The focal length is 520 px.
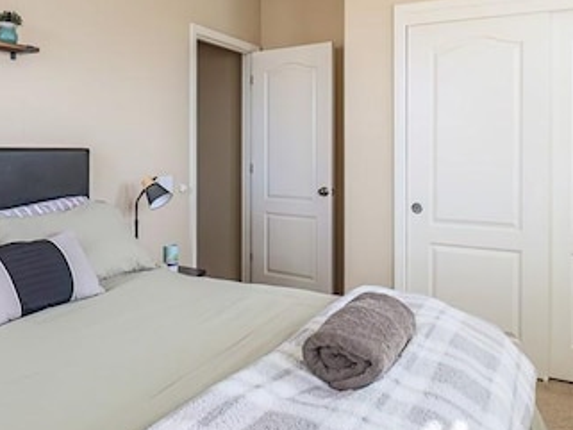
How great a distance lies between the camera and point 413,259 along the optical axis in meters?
3.11

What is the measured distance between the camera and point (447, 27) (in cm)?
286

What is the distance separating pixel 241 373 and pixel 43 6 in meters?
2.13

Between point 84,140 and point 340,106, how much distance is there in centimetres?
188

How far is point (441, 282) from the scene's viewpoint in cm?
307

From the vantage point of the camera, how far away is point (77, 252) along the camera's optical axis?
6.53ft

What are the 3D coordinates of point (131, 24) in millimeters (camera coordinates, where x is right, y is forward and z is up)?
(-905, 2944, 1121)

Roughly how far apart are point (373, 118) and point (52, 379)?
93.2 inches

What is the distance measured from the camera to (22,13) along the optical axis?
2.35 meters

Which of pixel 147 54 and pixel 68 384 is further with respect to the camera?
pixel 147 54

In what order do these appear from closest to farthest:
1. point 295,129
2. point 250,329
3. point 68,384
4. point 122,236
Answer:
1. point 68,384
2. point 250,329
3. point 122,236
4. point 295,129

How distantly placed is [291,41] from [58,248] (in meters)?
2.81

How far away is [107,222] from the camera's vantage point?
232 cm

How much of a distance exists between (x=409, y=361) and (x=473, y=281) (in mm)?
1825

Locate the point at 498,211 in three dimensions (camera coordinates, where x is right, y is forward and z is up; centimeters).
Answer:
(119, 288, 3)

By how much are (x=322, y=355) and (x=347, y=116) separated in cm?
219

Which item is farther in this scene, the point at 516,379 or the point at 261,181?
the point at 261,181

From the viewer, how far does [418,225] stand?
3081mm

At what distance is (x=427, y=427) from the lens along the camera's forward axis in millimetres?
1066

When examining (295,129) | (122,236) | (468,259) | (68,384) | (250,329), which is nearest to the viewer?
(68,384)

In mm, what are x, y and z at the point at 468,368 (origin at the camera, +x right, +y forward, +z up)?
(458, 1338, -379)

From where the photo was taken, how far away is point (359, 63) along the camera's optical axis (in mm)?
3124
